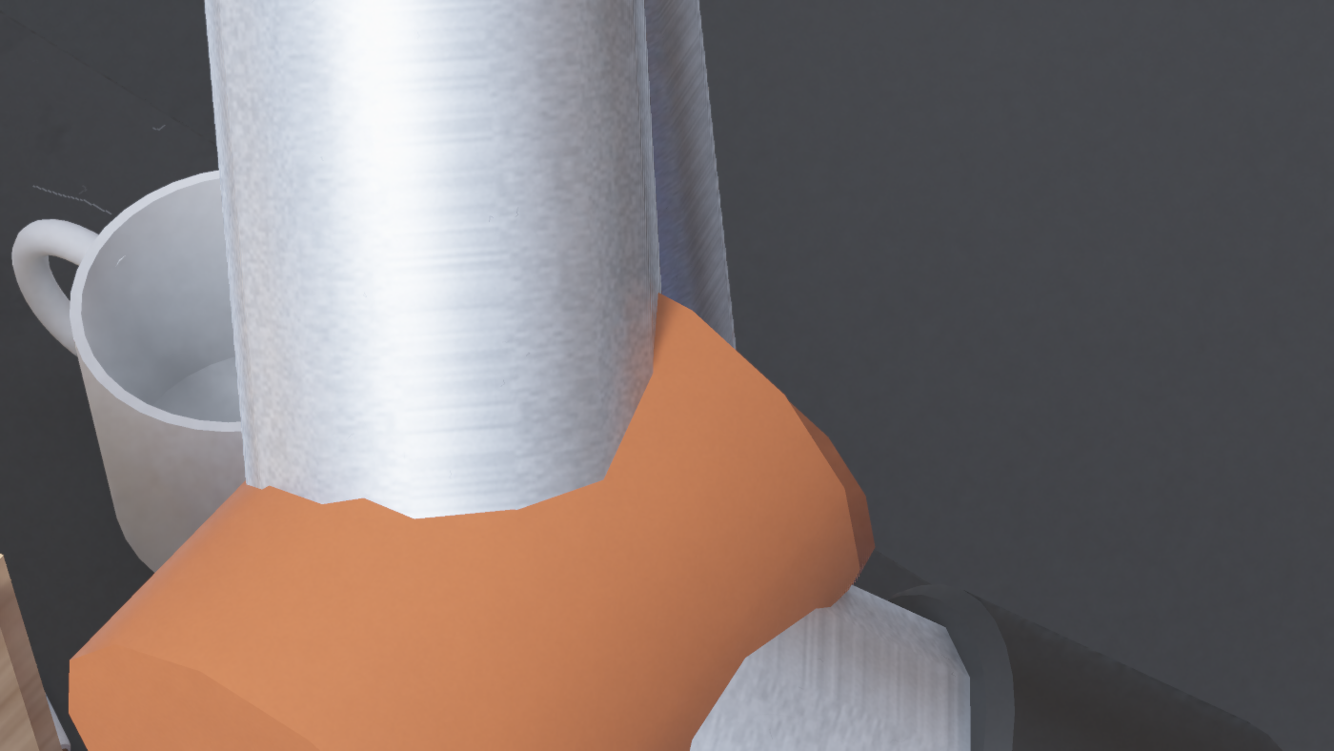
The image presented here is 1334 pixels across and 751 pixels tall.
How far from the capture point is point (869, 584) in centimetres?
76.9

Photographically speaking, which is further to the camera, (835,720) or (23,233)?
(23,233)

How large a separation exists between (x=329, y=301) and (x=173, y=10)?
4.869 ft

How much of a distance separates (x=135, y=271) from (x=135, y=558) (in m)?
0.081

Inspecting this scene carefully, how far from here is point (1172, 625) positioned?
1.532 m

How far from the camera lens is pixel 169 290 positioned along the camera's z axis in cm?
77.4

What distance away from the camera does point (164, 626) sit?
37.3 centimetres

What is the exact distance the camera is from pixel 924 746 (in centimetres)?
41.2

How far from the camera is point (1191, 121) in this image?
1769 millimetres

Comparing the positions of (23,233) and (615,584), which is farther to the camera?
(23,233)

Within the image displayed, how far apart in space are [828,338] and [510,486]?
50.47 inches

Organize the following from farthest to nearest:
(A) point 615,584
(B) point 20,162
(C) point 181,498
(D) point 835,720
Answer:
(B) point 20,162, (C) point 181,498, (D) point 835,720, (A) point 615,584

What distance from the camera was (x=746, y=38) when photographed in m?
1.809

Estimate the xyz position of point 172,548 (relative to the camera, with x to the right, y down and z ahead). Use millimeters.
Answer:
(-133, 47, 748)

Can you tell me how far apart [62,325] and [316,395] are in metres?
0.424

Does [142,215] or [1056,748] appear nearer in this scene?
[1056,748]

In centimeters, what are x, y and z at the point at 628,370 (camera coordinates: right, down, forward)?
(-0.5, -0.1, 38.9)

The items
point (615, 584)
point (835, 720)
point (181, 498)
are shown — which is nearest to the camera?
point (615, 584)

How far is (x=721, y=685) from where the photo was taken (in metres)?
0.396

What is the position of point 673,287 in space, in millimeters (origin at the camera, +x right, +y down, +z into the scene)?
(1, -17, 545)

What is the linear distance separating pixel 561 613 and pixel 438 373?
0.120ft

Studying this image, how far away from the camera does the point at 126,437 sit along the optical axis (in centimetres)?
71.7

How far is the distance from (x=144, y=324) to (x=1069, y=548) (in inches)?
34.66
